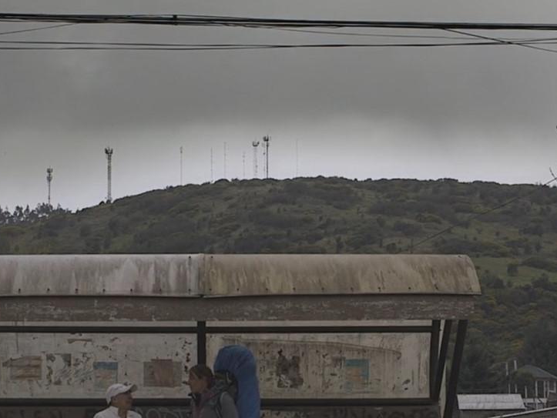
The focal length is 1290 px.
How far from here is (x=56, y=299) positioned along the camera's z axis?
11.0m

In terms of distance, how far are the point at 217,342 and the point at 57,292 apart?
2027mm

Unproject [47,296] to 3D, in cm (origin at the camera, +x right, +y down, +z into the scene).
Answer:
(-198, 75, 1104)

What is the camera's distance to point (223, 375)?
1112 cm

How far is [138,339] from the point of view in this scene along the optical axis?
1253 cm

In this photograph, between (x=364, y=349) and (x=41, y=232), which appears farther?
(x=41, y=232)

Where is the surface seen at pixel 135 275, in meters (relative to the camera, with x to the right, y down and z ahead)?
(-1.24, 0.58, 11.18)

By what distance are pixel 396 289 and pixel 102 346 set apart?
10.2ft

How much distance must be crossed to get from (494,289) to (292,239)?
1143cm

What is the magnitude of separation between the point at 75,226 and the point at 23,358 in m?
64.0

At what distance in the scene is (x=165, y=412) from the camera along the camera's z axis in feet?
40.3

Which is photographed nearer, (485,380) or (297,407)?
(297,407)

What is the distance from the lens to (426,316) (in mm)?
11218

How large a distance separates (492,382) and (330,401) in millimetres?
58669

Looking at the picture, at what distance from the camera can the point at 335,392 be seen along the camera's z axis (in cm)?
1250

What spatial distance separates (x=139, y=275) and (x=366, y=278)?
1.97 m

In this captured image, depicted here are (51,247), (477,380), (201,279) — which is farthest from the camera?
(477,380)

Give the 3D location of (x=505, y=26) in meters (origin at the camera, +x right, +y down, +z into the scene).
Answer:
(2.31, -1.86, 13.24)

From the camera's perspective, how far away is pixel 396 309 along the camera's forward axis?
36.8 feet

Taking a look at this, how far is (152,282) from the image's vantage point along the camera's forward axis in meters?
11.1

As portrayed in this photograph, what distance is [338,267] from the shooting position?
11.4 meters

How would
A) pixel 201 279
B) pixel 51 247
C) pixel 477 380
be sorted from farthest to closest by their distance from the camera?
pixel 477 380, pixel 51 247, pixel 201 279

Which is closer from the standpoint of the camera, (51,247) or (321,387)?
(321,387)
